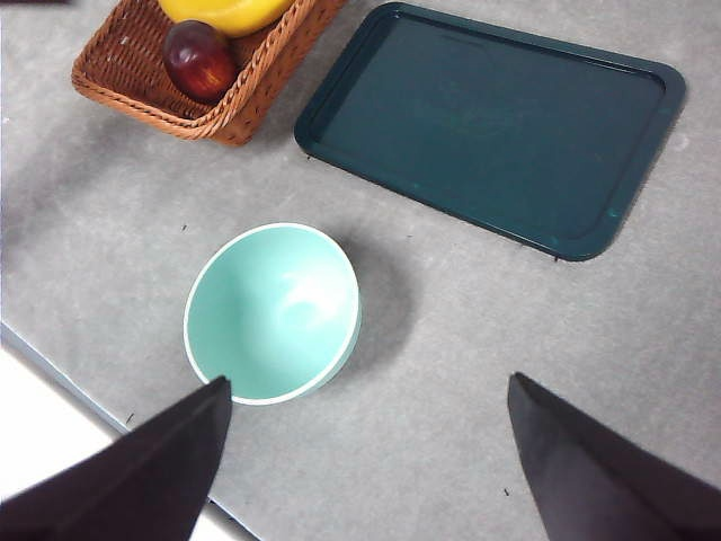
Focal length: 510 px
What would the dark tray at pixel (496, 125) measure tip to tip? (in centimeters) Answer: 27.5 centimeters.
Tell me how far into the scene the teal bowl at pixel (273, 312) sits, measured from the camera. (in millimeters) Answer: 382 millimeters.
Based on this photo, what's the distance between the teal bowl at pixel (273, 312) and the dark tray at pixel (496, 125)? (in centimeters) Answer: 22.1 centimeters.
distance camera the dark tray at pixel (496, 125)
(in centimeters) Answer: 38.8 centimeters.
